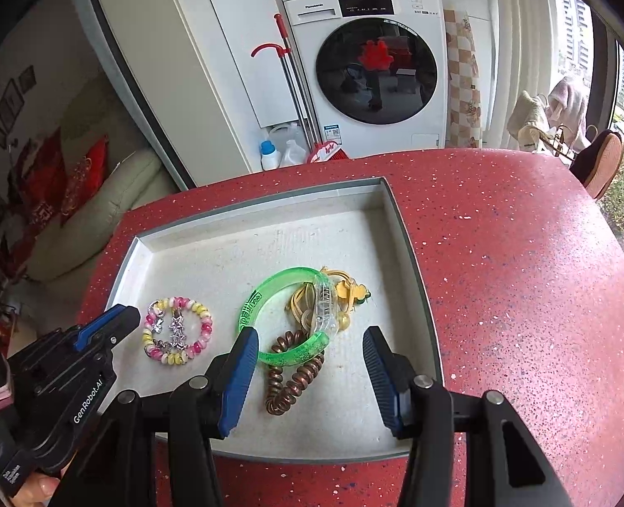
What's the distance to the spot at pixel (305, 392) from the camera position, in centimetres? Leave out the unit.
15.3
Estimate how far from the lens the shallow white tray @ (274, 218) is. Use centimetres. Leave out the unit.
25.3
camera to the red speckled table @ (503, 277) distance pls
Use centimetres. Leave out the unit.
17.0
Depth check: which is nearer the camera, the spot at pixel (246, 217) or the spot at pixel (342, 63)?
spot at pixel (246, 217)
depth check: the spot at pixel (154, 151) beyond the spot at pixel (457, 262)?
yes
